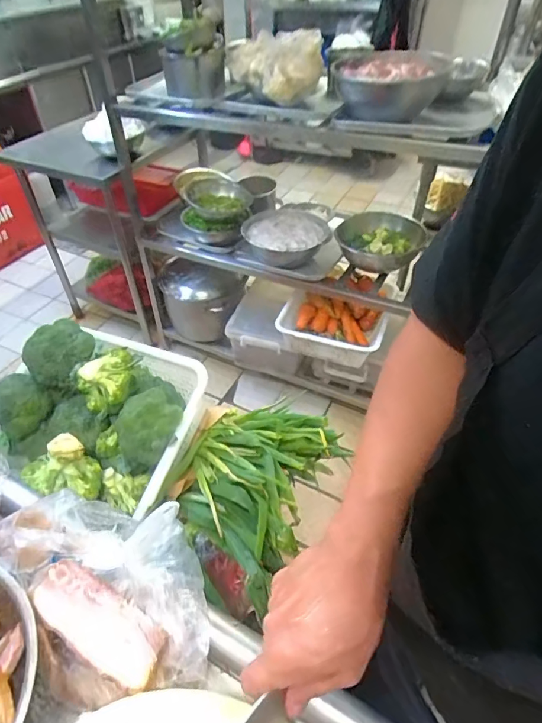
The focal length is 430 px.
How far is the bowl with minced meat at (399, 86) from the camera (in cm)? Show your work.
Edges: (333, 71), (451, 71)
Physical size ≈ 29.0 cm
Size in the image = 451 - 333 = 118 px
Depth = focal length * physical size / size in the image = 430 * 29.0 / 118 = 105.7 cm
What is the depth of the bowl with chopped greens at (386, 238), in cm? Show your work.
Edges: (335, 238), (427, 238)
Physical size ≈ 29.7 cm
Size in the image = 427 - 335 = 92 px
Depth = focal length * physical size / size in the image = 430 * 29.7 / 92 = 138.8 cm
